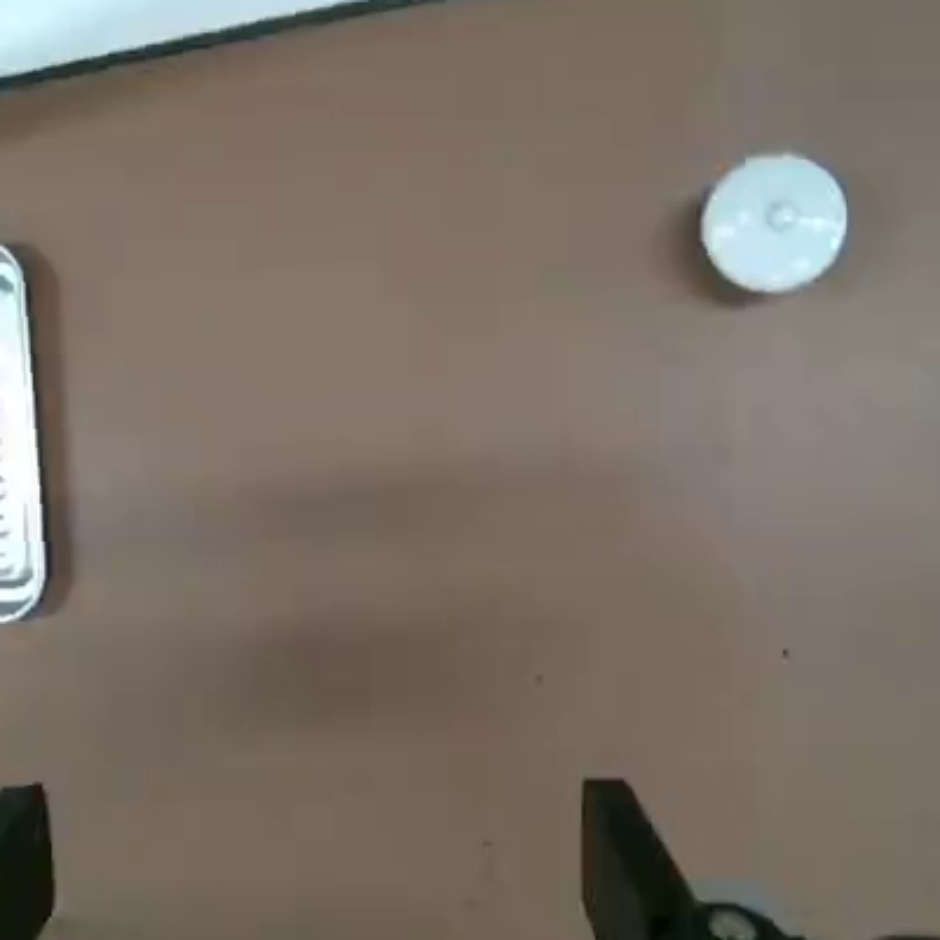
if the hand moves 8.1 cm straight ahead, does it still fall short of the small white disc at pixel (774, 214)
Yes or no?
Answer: yes
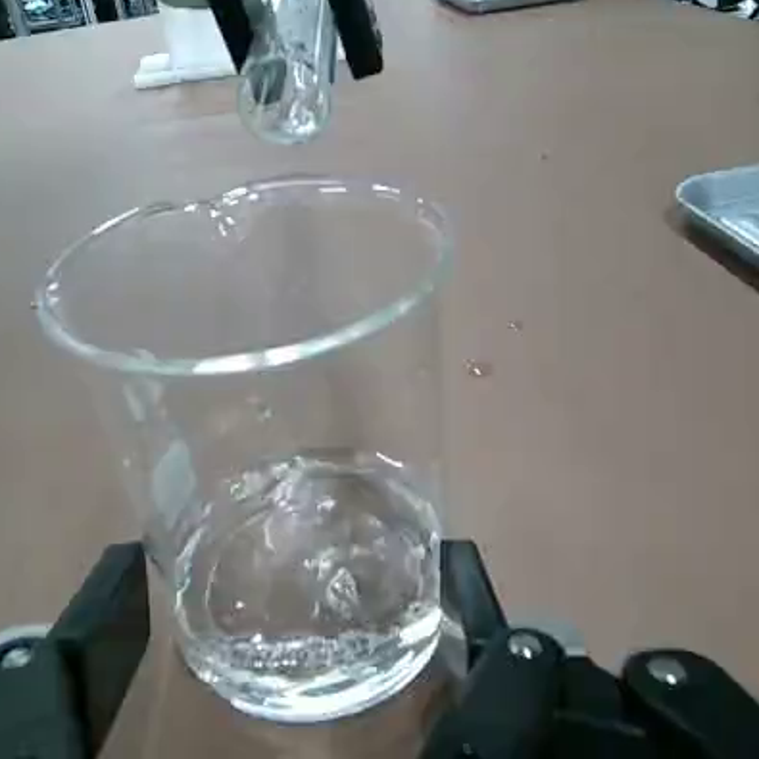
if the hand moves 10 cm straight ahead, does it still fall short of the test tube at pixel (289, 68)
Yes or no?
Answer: no
